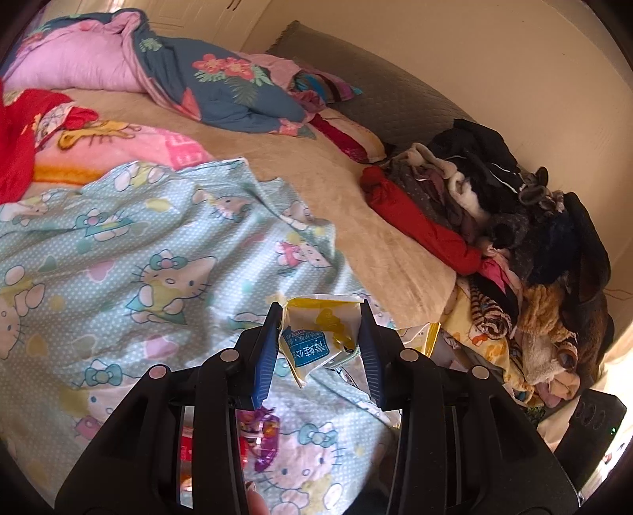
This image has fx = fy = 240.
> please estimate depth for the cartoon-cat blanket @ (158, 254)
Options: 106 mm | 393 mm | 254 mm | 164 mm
254 mm
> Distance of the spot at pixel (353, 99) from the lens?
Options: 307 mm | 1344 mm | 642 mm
1344 mm
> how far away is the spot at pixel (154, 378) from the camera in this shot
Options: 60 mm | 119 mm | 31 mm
60 mm
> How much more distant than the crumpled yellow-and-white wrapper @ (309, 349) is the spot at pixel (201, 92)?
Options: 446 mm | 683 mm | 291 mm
446 mm
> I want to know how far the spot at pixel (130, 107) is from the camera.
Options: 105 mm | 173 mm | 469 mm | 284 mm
469 mm
